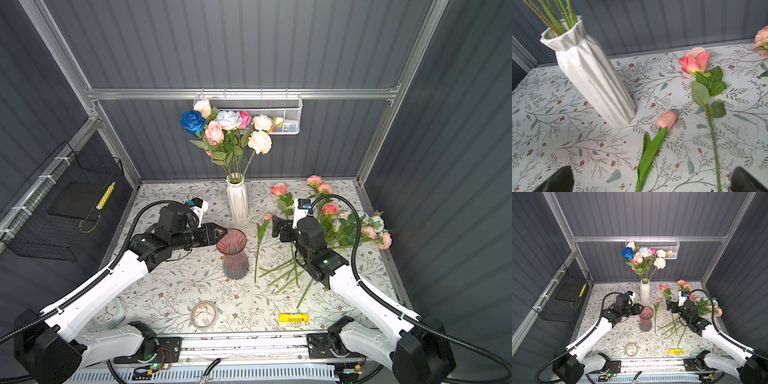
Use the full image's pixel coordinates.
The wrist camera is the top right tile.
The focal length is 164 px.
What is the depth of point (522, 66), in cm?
74.8
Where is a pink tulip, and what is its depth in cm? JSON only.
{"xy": [665, 119], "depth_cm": 34.6}
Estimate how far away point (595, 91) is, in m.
0.31
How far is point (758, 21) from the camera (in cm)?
46.0
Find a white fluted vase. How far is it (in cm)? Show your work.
Pixel: (591, 81)
Endpoints: (574, 86), (610, 61)
Size in pixels = sqrt((610 - 574)^2 + (86 - 61)^2) = 44 px
True size: about 7.6 cm
Depth = focal length * true size / size in pixels = 164 * 7.6 / 44 = 28.3 cm
